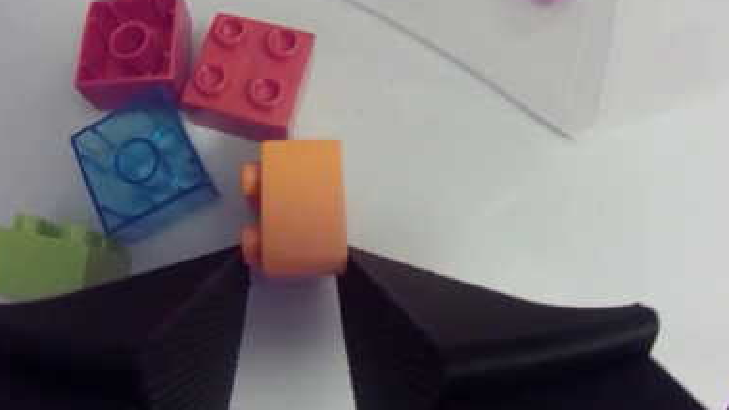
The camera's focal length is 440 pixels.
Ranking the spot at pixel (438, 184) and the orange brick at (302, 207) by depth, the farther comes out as the spot at pixel (438, 184).
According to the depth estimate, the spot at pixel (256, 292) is 12.3cm from the camera.
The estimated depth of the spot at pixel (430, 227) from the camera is 13.5cm.
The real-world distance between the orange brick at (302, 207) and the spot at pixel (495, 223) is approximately 7.1cm.
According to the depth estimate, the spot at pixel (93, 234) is 9.7cm from the camera.
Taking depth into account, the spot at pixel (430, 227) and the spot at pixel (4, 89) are 16.2cm apart.
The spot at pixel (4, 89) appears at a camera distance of 11.8cm.
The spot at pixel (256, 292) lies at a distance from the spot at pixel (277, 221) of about 3.7cm.
